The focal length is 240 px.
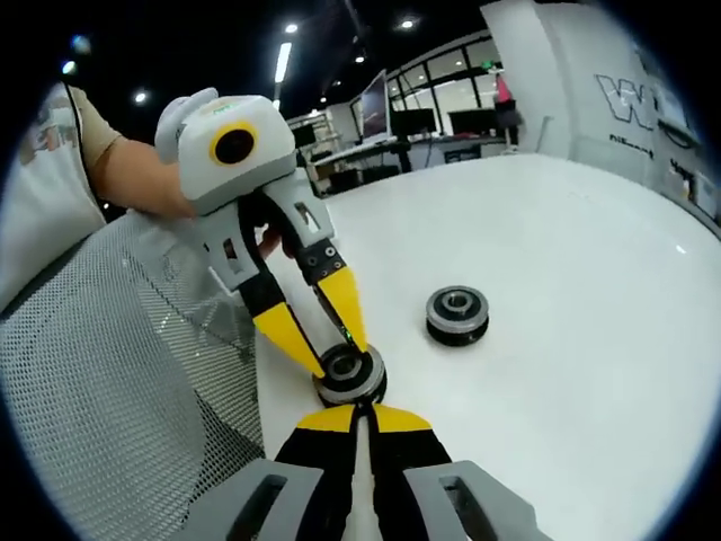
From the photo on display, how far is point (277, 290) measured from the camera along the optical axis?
0.407 ft

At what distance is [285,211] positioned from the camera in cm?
13.1

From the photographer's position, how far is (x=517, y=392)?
0.101 metres

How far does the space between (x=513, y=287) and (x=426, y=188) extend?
0.342 m

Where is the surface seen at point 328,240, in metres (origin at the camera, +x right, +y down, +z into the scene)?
(-0.020, -0.026, 0.137)

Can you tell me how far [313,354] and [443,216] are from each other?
0.267 meters

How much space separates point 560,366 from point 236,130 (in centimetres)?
21.7

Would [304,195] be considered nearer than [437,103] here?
Yes

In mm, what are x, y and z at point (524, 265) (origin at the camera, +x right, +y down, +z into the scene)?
(149, -19, 184)

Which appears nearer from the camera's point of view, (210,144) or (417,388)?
(210,144)

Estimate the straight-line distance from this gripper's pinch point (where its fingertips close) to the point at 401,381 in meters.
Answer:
0.020

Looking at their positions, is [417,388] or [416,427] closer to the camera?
[416,427]

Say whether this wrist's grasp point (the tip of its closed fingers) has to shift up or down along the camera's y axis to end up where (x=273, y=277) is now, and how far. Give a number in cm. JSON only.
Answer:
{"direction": "up", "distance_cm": 6.6}

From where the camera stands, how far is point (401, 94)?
3.016m

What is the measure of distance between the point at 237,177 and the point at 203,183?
0.018m

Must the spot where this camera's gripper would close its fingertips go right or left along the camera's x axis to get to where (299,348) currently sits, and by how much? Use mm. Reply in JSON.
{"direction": "left", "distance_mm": 38}

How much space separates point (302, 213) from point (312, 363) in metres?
0.088

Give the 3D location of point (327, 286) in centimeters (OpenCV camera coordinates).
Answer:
(-2.0, 0.1, 13.0)

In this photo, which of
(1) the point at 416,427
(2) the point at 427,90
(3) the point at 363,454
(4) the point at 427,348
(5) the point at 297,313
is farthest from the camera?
(2) the point at 427,90

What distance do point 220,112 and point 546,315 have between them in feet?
0.769

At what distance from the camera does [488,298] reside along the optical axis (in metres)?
0.166

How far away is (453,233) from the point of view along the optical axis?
261 mm

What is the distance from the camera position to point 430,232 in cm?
27.7

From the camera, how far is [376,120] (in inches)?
25.10

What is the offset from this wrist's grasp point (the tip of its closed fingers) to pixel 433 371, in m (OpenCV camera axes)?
(0.038, -0.011, 0.006)

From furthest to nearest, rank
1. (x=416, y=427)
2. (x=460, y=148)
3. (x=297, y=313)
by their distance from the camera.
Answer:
(x=460, y=148)
(x=297, y=313)
(x=416, y=427)

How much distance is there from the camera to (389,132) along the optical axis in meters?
0.583
